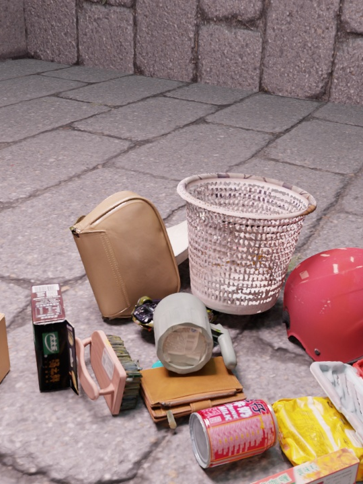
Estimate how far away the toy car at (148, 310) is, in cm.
100.3
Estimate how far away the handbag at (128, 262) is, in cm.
101.6
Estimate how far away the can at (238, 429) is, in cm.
74.8
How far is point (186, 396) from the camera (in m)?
0.82
